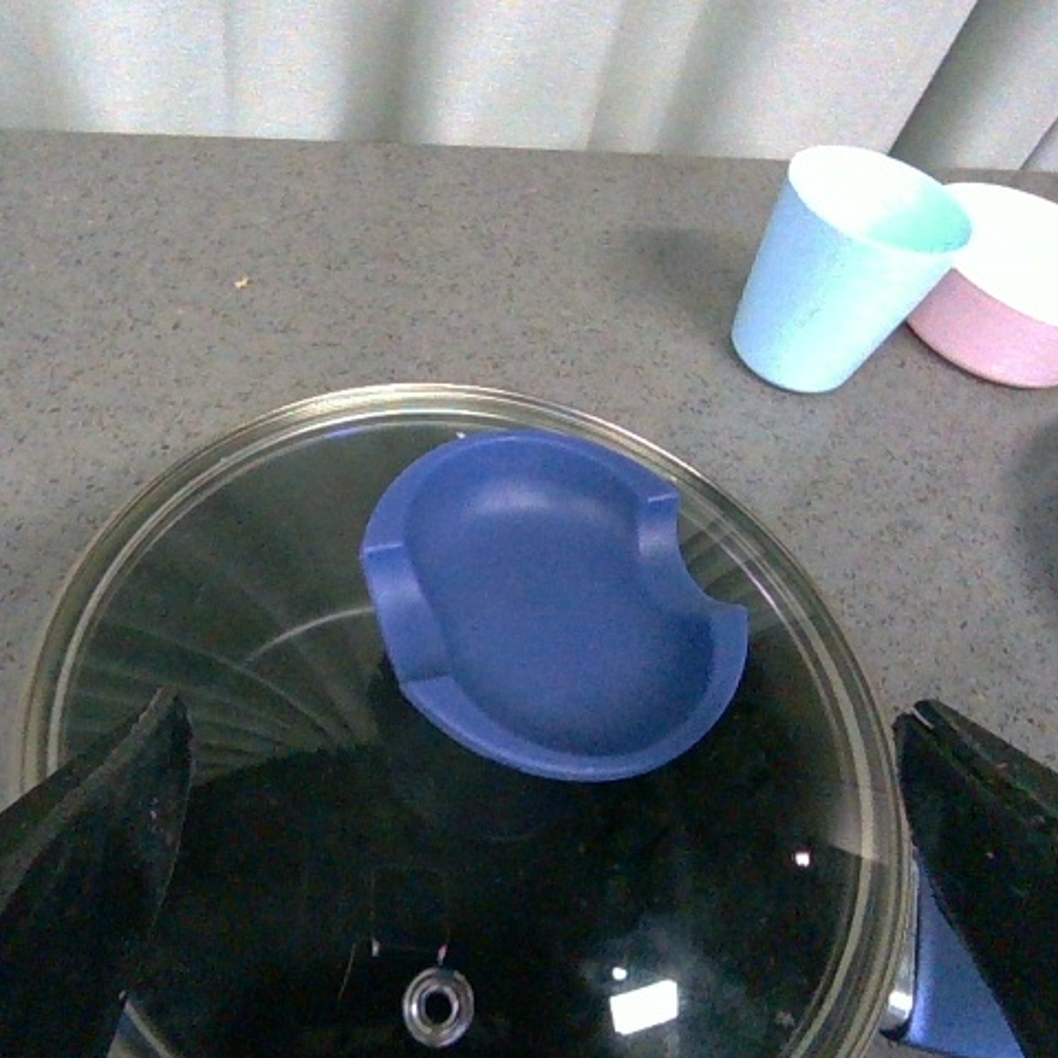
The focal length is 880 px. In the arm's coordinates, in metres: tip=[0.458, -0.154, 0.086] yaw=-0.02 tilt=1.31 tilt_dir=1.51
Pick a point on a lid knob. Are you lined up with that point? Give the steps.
Lid knob: pixel (552, 607)
Spot straight below the gripper: (505, 780)
Error right in the image: about 0.009 m
Error up in the image: about 0.033 m
Image right, in the arm's axes = (cos(yaw), sin(yaw)) = (cos(-0.02), sin(-0.02)) = (1.000, -0.020)
Image up, in the arm's axes = (-sin(yaw), cos(yaw)) = (0.020, 1.000)
Move = error right * image right + error up * image up = 0.009 * (1.000, -0.020) + 0.033 * (0.020, 1.000) = (0.010, 0.033) m
Target = tip + move = (0.458, -0.154) + (0.010, 0.033) = (0.468, -0.121) m
Distance to move = sqrt(0.010^2 + 0.033^2) = 0.034 m
Lined up (within 0.02 m)? 0.034 >= 0.02, so no
